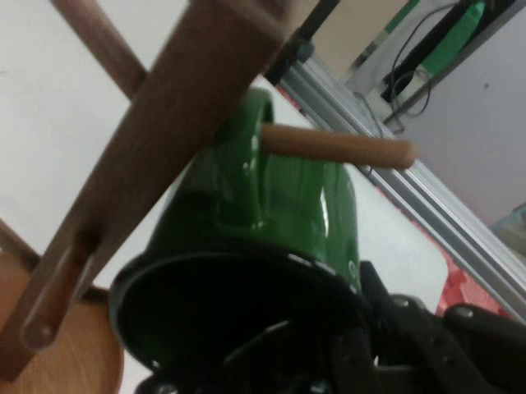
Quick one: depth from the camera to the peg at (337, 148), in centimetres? 13.6
